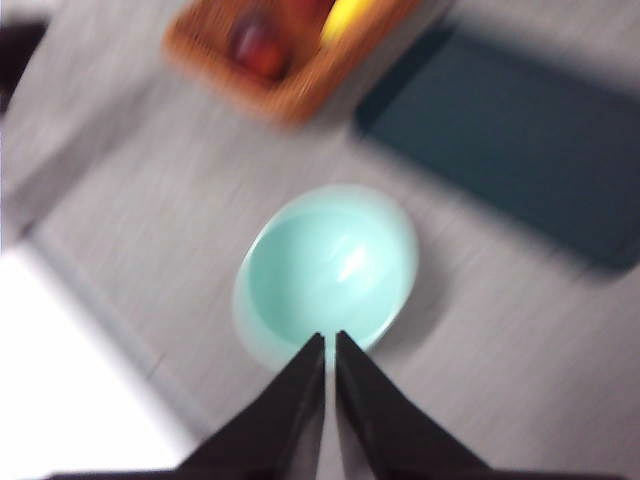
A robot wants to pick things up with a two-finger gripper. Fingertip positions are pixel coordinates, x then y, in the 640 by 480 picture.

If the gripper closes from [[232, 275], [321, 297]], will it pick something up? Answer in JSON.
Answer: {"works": true}

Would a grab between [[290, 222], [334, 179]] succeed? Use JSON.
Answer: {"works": false, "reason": "finger_hits_object"}

